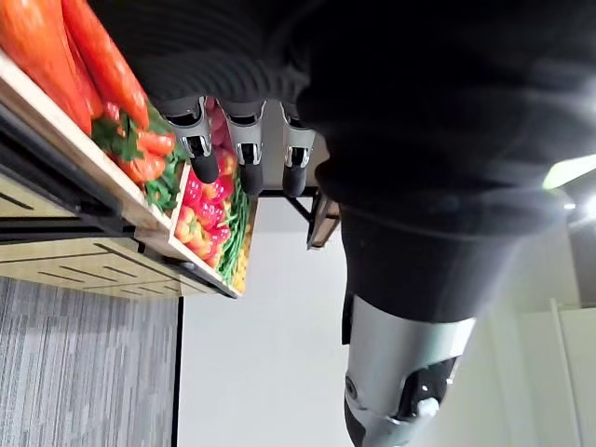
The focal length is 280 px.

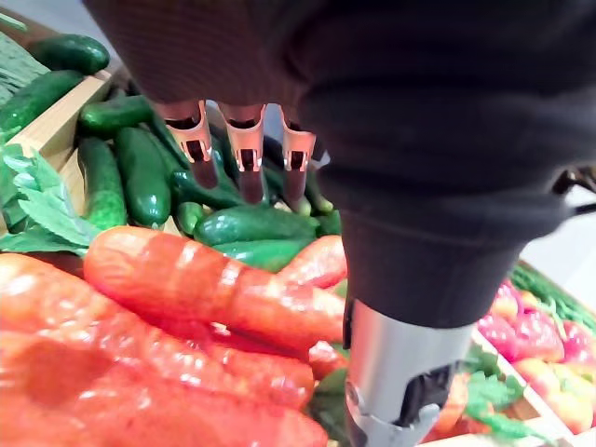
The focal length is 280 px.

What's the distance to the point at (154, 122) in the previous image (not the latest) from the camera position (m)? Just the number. 0.362
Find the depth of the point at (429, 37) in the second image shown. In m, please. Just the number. 0.041
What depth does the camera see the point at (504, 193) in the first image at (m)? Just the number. 0.065
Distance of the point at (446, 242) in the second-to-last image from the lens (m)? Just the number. 0.069
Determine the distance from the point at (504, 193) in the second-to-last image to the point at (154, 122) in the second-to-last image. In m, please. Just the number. 0.404
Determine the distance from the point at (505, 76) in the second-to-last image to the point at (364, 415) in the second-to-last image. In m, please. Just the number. 0.127
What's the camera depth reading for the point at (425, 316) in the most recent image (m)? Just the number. 0.061
